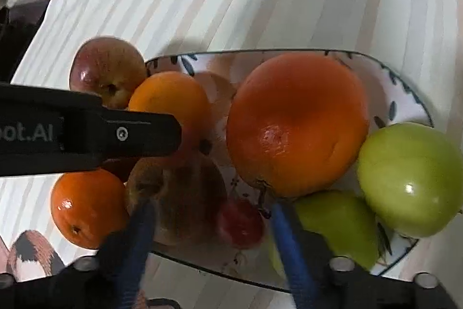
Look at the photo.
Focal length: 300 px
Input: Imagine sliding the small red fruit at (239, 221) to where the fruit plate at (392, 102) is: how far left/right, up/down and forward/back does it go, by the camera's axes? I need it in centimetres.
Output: right by 9.7 centimeters, then up by 7.2 centimeters, then back by 0.8 centimeters
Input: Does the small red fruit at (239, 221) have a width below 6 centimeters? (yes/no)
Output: yes
